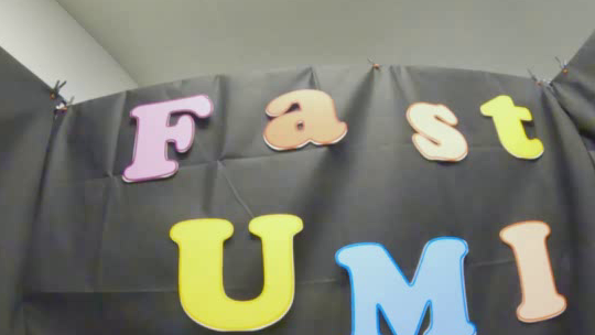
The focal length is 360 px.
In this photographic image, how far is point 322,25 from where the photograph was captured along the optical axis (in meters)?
2.60

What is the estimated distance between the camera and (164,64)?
2.97 m

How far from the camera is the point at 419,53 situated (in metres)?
2.66

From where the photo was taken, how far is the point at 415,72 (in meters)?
1.16

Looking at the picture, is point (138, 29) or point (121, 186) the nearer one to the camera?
point (121, 186)

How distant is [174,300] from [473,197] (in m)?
0.84

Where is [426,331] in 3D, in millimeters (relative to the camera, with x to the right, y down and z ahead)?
(313, 399, 686)

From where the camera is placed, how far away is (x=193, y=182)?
0.99m

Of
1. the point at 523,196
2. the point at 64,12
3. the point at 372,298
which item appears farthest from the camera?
the point at 64,12

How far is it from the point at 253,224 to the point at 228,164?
0.23 metres

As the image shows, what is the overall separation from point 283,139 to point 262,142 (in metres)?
0.06

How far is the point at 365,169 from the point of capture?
942 millimetres

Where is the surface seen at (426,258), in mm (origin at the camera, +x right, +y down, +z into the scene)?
(318, 229, 783)

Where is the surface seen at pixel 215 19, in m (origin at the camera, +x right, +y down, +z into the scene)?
(-0.581, -1.389, 2.557)

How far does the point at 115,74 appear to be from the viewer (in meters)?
2.79

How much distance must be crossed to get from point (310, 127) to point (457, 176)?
0.45 metres

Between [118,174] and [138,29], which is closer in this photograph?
[118,174]

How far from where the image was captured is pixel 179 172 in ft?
3.33

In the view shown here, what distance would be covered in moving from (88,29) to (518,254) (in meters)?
3.23

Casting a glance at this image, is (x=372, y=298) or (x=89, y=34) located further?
(x=89, y=34)

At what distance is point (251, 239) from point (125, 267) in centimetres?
37.0

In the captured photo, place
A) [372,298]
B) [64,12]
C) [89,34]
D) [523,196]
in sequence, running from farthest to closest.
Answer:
[89,34], [64,12], [523,196], [372,298]

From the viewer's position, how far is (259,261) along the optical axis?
83.0cm
